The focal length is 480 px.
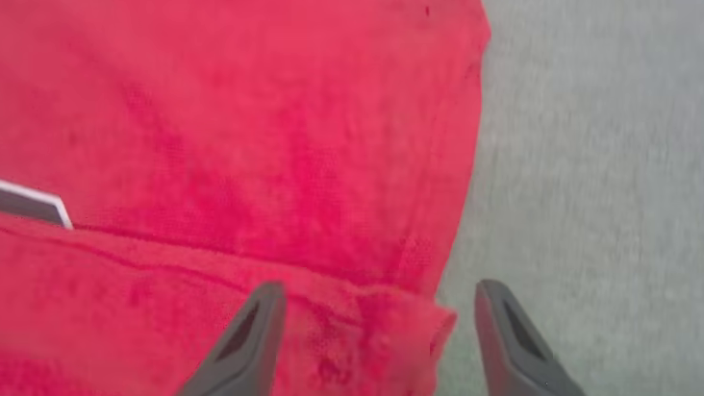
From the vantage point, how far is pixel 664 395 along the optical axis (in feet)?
0.50

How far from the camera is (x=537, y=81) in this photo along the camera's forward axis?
20.8 cm

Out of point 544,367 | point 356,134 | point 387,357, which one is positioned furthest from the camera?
point 356,134

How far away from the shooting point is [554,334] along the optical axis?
0.16 metres

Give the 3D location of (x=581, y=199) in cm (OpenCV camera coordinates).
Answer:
(9.0, 0.1, 18.3)

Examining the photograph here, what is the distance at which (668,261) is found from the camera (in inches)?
6.76

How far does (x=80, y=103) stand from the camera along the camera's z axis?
0.20 metres

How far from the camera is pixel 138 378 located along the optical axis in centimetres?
15.6

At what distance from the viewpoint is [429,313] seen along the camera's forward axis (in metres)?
0.15

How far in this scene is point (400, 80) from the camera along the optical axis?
196 millimetres

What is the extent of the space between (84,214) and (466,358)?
0.15 metres

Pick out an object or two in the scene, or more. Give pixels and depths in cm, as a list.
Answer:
- garment (186,109): 19.8 cm

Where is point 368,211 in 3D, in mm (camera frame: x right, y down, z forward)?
(6, 5, 177)

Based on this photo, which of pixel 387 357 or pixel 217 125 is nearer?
pixel 387 357

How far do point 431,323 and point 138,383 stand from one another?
9.8cm

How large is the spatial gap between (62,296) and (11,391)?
38mm

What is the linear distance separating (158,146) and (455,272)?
12.7cm

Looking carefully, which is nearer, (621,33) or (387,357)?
(387,357)
